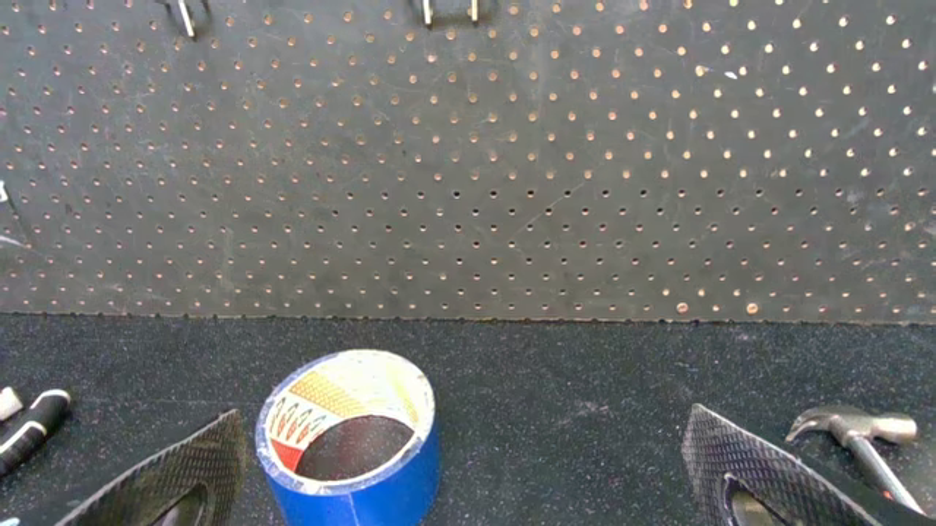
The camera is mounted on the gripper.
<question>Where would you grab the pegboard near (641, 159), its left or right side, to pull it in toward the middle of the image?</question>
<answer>left</answer>
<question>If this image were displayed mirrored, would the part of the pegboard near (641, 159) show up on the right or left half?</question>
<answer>left</answer>
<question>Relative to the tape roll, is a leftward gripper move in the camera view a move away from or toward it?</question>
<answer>toward</answer>
